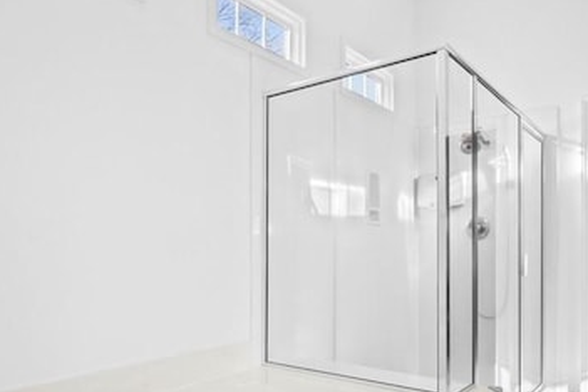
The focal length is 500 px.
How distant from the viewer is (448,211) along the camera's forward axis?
204 centimetres

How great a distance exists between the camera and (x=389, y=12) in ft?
12.5

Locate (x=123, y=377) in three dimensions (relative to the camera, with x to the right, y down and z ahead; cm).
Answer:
(-63, 67, 177)

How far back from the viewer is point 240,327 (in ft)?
7.52

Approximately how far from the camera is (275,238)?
2.44m

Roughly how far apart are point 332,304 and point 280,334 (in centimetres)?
29

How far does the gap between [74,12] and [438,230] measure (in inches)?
61.5

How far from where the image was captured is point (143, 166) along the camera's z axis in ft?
6.34

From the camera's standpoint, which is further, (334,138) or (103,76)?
(334,138)

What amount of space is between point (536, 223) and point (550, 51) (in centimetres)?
121

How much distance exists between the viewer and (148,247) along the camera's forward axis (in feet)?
6.30

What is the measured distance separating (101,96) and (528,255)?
262 cm

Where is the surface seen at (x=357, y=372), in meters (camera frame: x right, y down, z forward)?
(0.28, 0.78, 2.10)

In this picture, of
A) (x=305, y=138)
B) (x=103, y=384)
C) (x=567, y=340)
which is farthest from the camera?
(x=567, y=340)

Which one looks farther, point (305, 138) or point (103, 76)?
point (305, 138)

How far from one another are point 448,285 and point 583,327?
1.81m

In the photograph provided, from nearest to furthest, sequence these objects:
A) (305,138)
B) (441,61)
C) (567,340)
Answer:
(441,61) → (305,138) → (567,340)

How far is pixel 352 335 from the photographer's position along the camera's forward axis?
7.61 ft

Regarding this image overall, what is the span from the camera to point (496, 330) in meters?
2.46

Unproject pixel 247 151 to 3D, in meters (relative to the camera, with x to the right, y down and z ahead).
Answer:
(-0.22, -0.20, 2.41)

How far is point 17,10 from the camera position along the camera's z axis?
5.30 ft

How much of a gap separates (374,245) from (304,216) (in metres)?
0.38

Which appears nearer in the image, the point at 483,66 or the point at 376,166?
the point at 376,166
